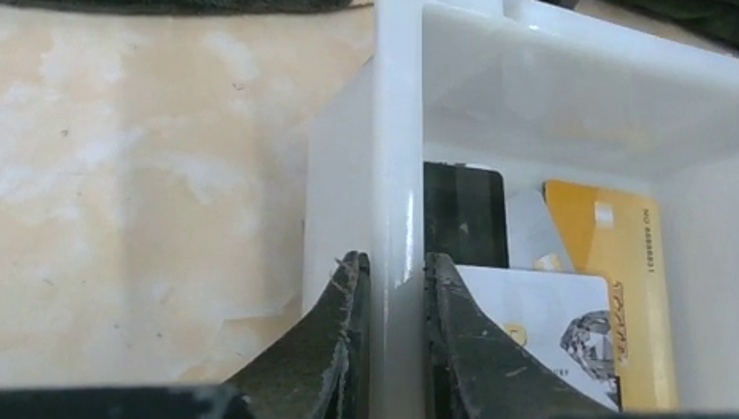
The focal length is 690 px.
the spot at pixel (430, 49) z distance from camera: 6.8 inches
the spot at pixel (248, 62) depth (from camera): 10.5 inches
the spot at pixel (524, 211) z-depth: 9.2 inches
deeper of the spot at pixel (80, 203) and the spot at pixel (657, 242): the spot at pixel (657, 242)
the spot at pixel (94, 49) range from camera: 9.5 inches
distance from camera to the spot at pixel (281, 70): 10.6 inches
